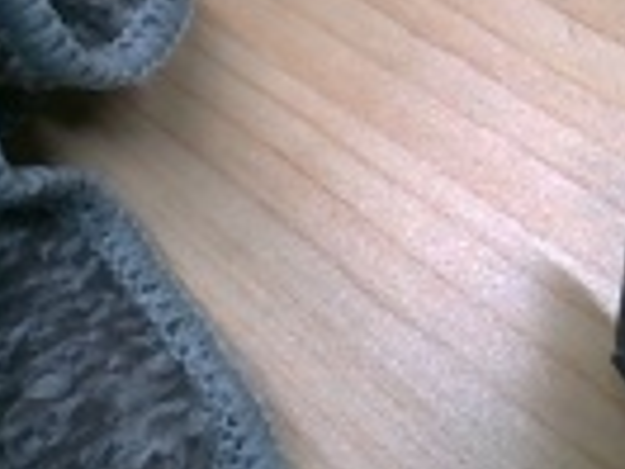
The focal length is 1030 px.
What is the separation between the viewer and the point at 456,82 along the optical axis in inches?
5.07

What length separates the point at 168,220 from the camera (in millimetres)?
120

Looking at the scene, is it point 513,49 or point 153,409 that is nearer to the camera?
point 153,409

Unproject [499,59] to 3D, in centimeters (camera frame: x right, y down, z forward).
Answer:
(2.3, -2.2, 13.0)

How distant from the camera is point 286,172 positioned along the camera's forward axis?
123 mm

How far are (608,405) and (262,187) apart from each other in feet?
0.145

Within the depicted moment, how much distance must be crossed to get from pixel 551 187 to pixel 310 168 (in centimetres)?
2.8

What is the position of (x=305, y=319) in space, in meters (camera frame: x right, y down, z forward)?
(-0.001, 0.009, 0.116)

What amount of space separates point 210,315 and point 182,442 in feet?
0.085

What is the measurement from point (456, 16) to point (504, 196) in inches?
0.99

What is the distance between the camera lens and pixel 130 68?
0.093m

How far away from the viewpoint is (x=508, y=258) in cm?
12.1

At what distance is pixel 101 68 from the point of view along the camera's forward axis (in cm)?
9.1

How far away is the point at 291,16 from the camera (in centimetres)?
13.1

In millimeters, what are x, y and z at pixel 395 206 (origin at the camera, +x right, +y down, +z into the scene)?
(9, -4, 122)

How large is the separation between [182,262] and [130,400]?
29mm

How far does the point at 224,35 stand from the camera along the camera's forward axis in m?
0.129

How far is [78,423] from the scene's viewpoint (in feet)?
0.291
